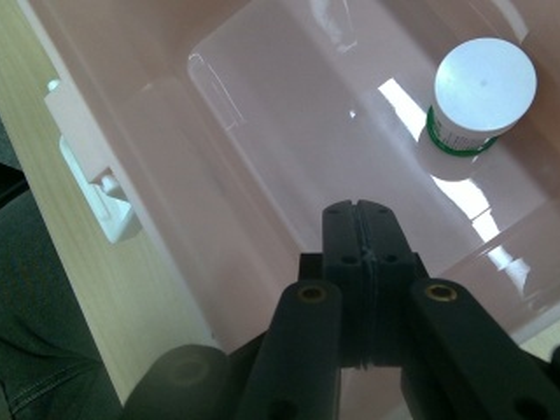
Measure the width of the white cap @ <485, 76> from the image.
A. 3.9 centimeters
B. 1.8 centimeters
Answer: A. 3.9 centimeters
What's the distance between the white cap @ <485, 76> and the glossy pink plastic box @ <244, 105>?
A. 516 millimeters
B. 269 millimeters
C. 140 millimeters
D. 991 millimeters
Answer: C. 140 millimeters
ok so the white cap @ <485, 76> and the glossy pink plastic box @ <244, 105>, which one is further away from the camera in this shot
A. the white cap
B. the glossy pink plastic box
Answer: B. the glossy pink plastic box
